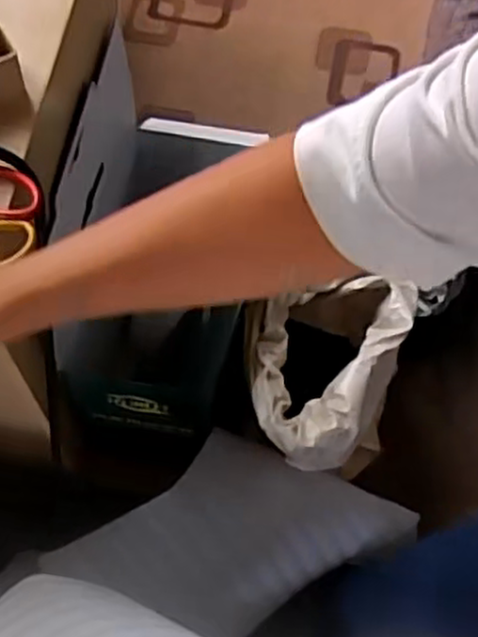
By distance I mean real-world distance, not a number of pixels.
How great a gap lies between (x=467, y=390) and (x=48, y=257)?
44.34 inches

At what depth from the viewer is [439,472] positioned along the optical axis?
1.318 meters

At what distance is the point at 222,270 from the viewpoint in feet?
1.192

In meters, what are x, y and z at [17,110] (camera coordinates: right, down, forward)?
(-0.191, -0.175, 0.624)

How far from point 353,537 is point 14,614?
65.8cm

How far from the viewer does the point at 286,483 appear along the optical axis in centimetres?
110.4

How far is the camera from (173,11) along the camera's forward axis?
1700 millimetres

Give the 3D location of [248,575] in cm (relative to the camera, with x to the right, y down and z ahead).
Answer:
(1.5, 38.8, 103.5)

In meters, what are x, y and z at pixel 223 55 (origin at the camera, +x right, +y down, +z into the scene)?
(-0.041, -0.574, 1.690)

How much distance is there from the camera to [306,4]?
166.4 centimetres

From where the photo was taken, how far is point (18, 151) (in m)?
0.637

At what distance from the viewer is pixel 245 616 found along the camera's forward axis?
1069 millimetres

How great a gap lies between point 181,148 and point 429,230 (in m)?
0.787

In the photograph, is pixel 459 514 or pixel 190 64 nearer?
pixel 459 514

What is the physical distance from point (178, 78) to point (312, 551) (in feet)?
3.666

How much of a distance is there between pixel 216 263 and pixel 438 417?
1.089m

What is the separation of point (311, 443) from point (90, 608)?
1.185 ft

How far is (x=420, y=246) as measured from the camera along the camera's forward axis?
331mm

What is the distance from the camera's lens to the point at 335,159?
0.334 m
